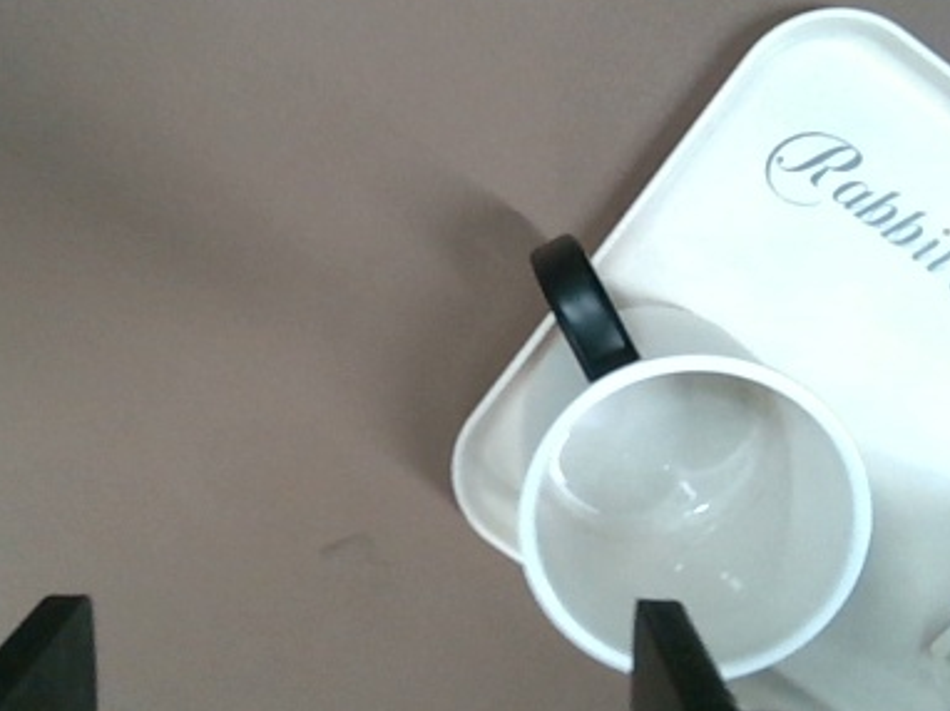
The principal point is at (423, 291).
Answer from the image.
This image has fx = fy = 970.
Relative to the camera, what is the 3D location of the cup? Give three values in millimetres along the axes x right, y down, z forward.
Answer: (95, 67, 338)
